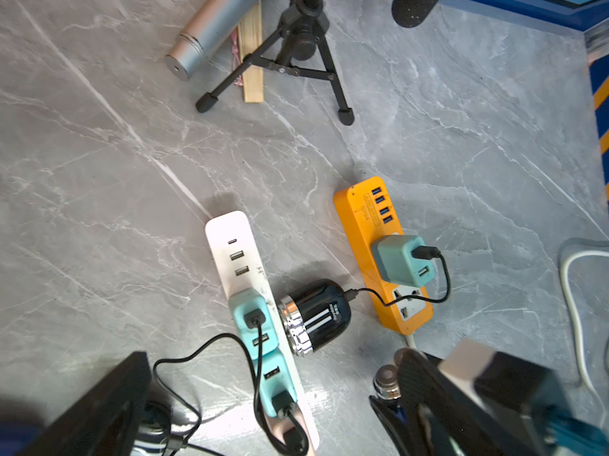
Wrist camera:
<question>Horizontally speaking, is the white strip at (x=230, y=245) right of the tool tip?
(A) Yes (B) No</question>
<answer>B</answer>
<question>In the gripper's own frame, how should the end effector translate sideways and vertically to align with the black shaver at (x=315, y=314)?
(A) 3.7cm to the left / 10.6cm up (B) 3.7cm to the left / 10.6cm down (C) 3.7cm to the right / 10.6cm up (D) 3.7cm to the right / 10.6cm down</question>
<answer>D</answer>
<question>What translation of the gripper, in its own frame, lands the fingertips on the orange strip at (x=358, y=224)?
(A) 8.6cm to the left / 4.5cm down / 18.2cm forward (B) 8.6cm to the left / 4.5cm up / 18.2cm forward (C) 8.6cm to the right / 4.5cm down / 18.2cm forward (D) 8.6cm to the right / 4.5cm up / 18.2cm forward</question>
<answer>C</answer>
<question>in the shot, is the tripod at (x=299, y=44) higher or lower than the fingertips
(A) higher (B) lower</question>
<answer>A</answer>
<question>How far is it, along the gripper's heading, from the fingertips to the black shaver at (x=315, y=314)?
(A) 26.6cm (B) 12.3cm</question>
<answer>B</answer>
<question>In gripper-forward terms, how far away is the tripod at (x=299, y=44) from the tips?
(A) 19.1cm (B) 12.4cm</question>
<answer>A</answer>
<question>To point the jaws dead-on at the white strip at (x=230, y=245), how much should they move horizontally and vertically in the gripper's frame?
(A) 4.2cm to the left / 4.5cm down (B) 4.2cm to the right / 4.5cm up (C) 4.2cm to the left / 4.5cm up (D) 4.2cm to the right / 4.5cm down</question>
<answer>A</answer>
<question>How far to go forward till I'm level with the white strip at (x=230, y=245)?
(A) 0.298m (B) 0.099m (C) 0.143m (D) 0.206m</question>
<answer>C</answer>
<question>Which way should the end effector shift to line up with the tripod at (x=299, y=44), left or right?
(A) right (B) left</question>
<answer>A</answer>
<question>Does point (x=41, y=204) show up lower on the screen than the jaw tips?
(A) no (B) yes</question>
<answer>A</answer>
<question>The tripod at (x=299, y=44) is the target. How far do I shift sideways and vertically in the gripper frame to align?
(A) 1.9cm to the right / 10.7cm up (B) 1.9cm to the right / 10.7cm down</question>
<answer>A</answer>
